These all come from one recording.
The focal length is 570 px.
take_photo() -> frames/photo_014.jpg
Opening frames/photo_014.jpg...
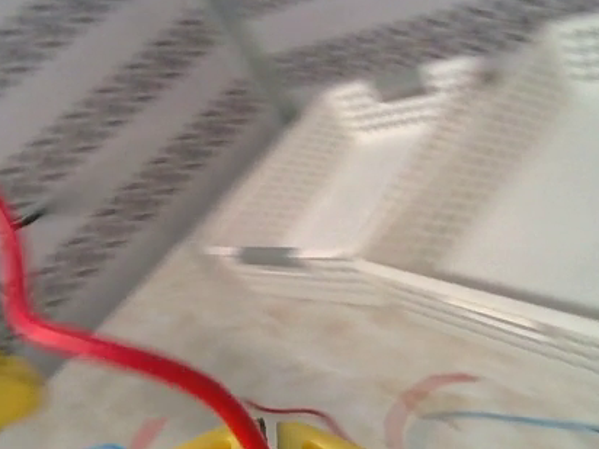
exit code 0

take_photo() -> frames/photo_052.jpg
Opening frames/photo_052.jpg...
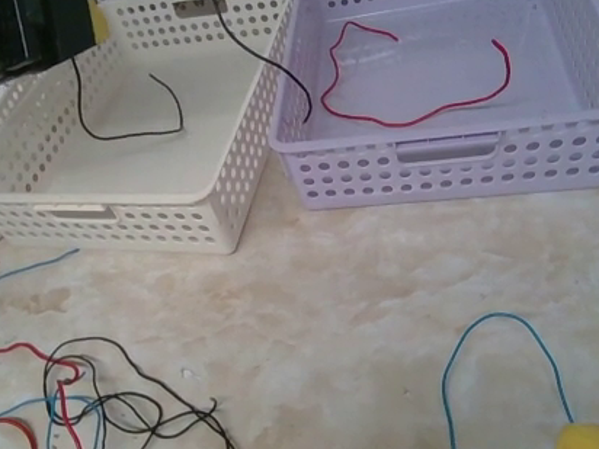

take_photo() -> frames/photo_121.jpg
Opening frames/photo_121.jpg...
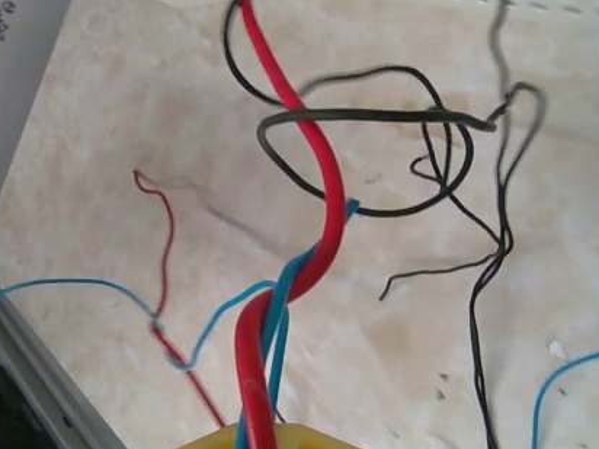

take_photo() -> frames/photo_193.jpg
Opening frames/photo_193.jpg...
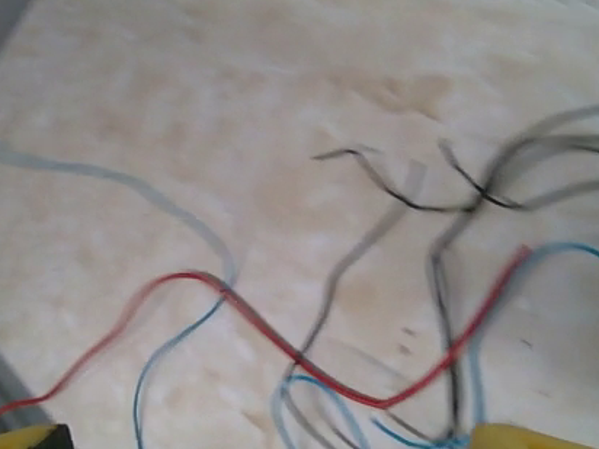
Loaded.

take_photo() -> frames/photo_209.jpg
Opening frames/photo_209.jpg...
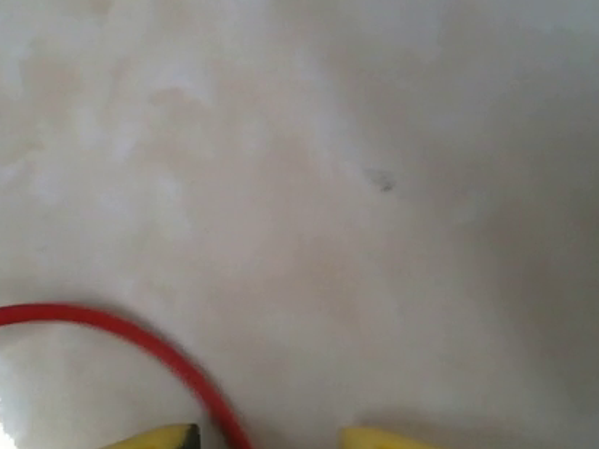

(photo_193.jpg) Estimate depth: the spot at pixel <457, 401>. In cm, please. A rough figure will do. 24
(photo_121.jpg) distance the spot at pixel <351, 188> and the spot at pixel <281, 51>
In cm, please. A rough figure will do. 12
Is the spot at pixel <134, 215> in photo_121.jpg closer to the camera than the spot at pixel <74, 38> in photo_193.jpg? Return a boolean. True
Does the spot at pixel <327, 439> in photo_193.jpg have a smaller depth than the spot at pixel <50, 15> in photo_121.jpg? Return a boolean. True
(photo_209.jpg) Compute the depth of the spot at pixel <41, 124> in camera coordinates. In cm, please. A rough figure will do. 10
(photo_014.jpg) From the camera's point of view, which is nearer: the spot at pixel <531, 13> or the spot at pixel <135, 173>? spot at pixel <531, 13>
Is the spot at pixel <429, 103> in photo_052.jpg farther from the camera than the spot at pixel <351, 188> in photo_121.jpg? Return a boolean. True
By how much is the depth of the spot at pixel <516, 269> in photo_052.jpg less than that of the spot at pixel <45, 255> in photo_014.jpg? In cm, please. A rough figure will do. 37
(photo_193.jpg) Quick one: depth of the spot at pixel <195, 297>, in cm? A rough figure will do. 34
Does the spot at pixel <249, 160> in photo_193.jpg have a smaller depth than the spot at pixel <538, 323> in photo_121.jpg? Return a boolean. False
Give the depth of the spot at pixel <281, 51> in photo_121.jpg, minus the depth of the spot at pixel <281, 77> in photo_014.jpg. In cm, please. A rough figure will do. -59
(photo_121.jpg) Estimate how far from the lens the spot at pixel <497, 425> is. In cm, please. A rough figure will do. 24
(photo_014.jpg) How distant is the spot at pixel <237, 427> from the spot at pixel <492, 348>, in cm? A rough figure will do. 38
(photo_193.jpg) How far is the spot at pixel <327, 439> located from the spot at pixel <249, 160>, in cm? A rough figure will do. 17
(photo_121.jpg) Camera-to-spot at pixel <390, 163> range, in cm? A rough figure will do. 31
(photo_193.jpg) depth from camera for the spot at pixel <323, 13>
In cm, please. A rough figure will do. 37
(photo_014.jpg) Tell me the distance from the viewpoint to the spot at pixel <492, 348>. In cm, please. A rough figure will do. 42
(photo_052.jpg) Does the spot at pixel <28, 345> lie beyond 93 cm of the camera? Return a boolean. False
